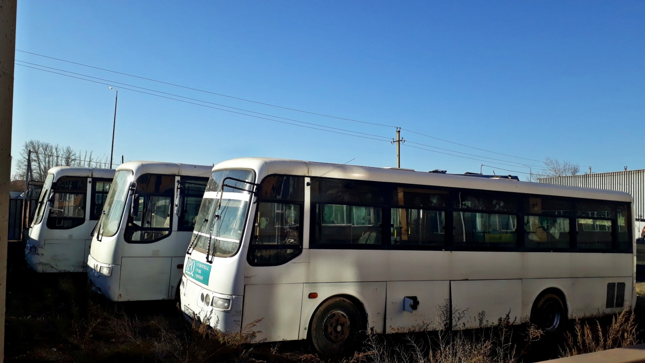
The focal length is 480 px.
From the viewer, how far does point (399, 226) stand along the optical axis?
24.9 ft

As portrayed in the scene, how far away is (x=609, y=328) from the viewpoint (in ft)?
24.5

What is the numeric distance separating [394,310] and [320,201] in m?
2.10

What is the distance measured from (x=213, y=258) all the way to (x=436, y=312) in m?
3.71

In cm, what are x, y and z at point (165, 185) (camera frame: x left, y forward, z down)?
(313, 955, 9)

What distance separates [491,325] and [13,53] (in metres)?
7.85

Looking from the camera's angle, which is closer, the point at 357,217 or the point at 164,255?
the point at 357,217

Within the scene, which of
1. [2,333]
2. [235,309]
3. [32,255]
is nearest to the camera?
[2,333]

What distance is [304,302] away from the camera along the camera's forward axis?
22.0ft

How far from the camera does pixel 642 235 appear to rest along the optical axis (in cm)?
2506

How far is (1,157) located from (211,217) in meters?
3.88

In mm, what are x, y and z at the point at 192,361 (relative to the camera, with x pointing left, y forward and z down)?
(1482, 5469, 2051)

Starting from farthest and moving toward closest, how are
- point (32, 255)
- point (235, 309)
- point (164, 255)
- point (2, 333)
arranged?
point (32, 255), point (164, 255), point (235, 309), point (2, 333)

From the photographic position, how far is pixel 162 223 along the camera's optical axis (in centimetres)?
933

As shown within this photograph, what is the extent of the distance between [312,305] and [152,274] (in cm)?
386

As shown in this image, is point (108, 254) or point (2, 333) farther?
point (108, 254)

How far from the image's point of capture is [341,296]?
7066 mm

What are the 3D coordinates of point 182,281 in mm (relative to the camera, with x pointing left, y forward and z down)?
(2209, 7547, 1572)

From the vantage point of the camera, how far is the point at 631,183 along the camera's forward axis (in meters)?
29.8

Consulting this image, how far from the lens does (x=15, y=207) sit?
19188 millimetres

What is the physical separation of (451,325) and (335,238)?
263cm

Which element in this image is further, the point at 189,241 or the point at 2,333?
the point at 189,241

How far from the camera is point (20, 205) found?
19.0m
